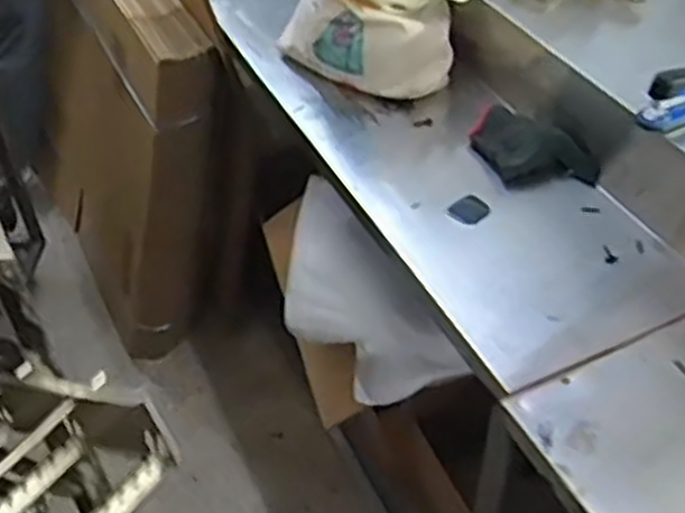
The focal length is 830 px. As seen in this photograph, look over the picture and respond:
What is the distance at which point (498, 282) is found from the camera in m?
0.958

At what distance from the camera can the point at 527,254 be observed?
3.250ft

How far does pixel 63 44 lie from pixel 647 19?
149.2cm

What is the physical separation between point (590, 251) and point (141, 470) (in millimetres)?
661

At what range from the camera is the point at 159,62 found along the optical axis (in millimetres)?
1447

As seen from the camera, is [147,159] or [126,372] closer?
[147,159]

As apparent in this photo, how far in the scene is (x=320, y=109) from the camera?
123.7 cm

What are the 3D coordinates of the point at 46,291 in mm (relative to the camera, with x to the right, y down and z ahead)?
(-692, 82, 1945)

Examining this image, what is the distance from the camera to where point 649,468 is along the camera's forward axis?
0.787 metres

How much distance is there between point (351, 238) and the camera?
1.315 metres

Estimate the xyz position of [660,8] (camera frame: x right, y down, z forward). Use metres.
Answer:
(0.454, -0.354, 1.166)

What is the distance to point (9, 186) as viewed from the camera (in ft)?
6.176

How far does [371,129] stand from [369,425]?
1.981 ft

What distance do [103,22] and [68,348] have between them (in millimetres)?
711

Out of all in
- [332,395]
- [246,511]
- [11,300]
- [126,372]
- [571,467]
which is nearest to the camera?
[11,300]

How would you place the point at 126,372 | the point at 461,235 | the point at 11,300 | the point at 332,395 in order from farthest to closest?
the point at 126,372
the point at 332,395
the point at 461,235
the point at 11,300

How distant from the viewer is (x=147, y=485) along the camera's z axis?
0.507m

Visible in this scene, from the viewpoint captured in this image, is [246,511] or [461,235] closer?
[461,235]

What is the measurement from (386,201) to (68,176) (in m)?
1.349

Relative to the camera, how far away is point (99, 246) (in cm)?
198.9

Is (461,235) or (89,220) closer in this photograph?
(461,235)

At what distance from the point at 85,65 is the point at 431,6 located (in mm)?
1081

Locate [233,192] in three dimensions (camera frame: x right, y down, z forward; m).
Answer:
(-0.221, -0.131, 1.682)
